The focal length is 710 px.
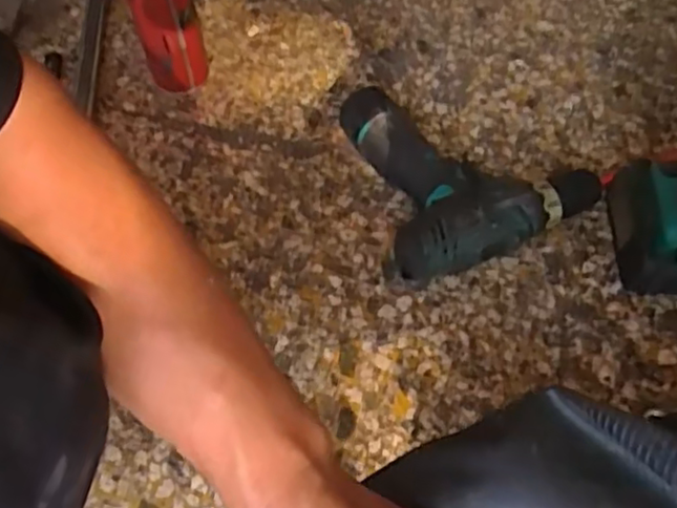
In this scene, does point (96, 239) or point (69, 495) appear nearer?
point (69, 495)

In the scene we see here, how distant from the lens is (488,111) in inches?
27.61

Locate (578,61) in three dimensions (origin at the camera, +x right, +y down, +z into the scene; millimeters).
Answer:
(247, -198, 734)

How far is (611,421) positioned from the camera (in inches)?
14.18

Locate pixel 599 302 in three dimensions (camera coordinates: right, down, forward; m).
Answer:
(0.219, 0.041, 0.603)

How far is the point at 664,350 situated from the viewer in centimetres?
58.4

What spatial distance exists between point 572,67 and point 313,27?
0.896 feet

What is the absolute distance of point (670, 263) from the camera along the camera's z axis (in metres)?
0.572

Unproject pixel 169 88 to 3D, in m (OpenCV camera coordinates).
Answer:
(-0.172, -0.168, 0.712)

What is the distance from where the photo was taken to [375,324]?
0.596 m

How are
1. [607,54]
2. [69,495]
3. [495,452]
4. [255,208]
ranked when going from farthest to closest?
[607,54] → [255,208] → [495,452] → [69,495]

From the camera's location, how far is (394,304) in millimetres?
607

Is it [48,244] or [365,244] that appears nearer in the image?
[48,244]

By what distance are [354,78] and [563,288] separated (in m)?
0.297

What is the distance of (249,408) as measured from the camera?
0.299m

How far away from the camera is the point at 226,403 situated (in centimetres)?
29.5

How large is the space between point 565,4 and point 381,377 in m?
0.469

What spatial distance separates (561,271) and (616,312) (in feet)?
0.181

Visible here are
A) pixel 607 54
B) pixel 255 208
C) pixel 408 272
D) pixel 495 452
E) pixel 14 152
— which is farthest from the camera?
pixel 607 54

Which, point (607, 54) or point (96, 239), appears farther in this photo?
point (607, 54)

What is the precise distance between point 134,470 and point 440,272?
290mm

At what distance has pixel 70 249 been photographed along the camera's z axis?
293 millimetres

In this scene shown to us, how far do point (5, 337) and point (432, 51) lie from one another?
23.66 inches
